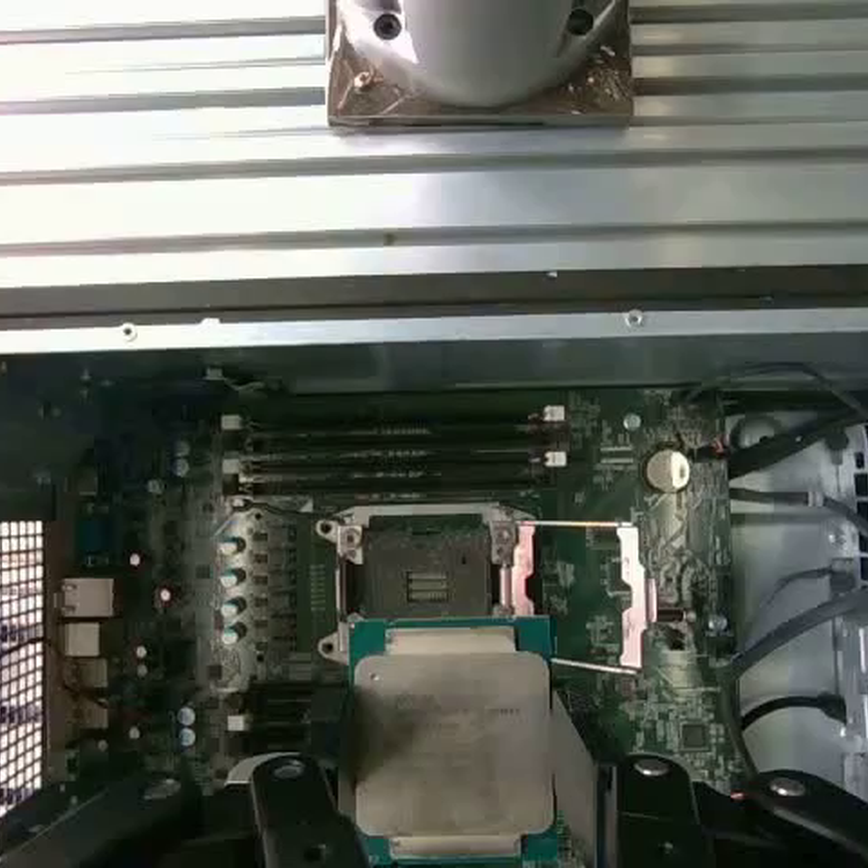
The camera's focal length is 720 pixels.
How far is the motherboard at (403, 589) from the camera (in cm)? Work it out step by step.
Actual size ≈ 28.1 cm
Opposite edges: (114, 589), (729, 589)
Size in pixels = 729 − 114 = 615 px
Depth = focal length × actual size ÷ size in pixels = 720 × 28.1 ÷ 615 = 32.9 cm
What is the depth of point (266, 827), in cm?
9.3
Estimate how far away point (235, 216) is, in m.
0.38
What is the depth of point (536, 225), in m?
0.37
